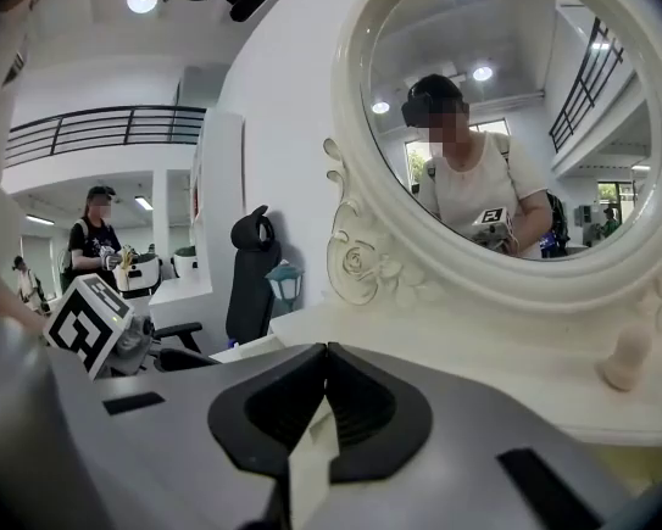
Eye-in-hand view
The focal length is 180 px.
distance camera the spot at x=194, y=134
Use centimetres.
196.3 centimetres
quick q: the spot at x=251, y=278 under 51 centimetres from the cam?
No
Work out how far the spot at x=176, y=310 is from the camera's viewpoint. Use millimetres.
799 millimetres
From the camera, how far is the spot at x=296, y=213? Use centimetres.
60.1 centimetres
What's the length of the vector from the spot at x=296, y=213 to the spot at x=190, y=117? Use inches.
122.0 inches
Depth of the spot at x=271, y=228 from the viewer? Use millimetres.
740 millimetres
